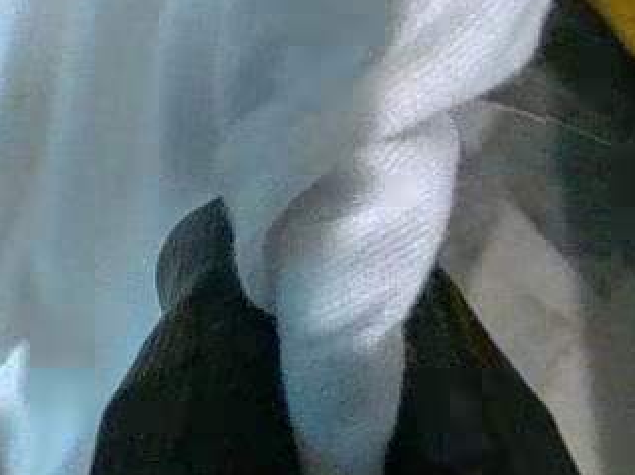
### Quick one: depth of the spot at 567,166?
(A) 106.1 cm (B) 152.7 cm
(A)

### Is the spot at 527,226 less than 180 cm away from where the picture was taken?
(A) Yes (B) No
(A)

### Does the spot at 496,3 fall at a range of less than 4 cm from the camera?
(A) Yes (B) No
(B)

### Depth reading at the spot at 307,264?
(A) 10.4 cm (B) 6.3 cm
(B)

### how far away is the spot at 496,3 from the spot at 567,166
(A) 103.7 cm (B) 49.1 cm (C) 23.3 cm
(A)

